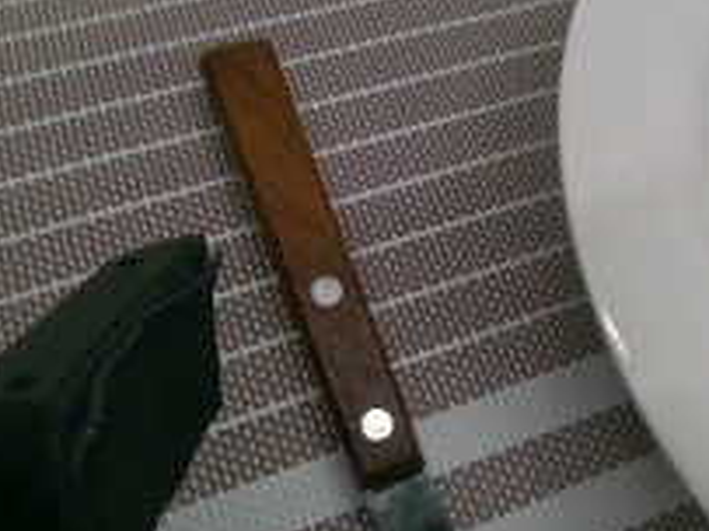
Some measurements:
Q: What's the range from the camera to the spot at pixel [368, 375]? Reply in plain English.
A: The spot at pixel [368, 375] appears at a camera distance of 5.7 inches.
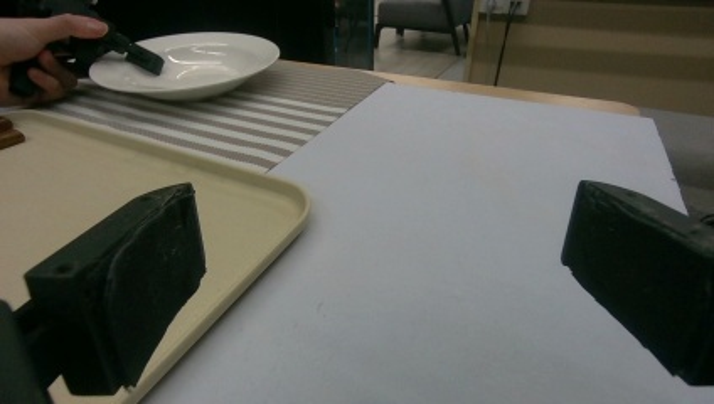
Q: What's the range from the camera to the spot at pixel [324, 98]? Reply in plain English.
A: The spot at pixel [324, 98] appears at a camera distance of 16.6 inches.
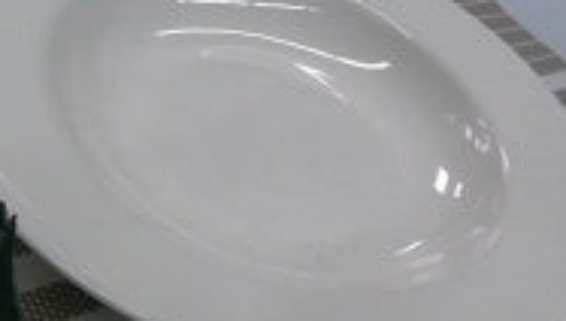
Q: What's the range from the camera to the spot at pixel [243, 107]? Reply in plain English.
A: The spot at pixel [243, 107] appears at a camera distance of 9.4 inches.
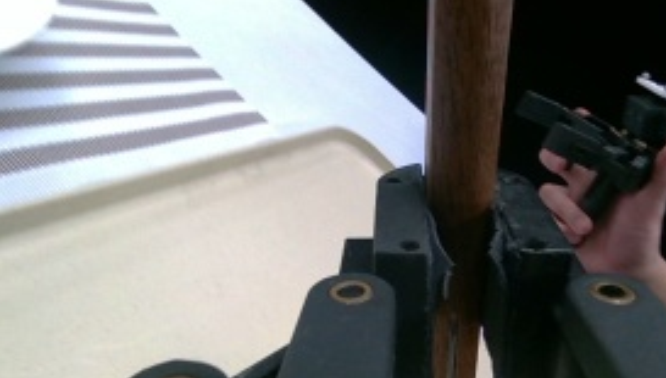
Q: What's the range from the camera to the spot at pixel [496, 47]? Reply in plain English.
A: The spot at pixel [496, 47] appears at a camera distance of 3.2 inches.
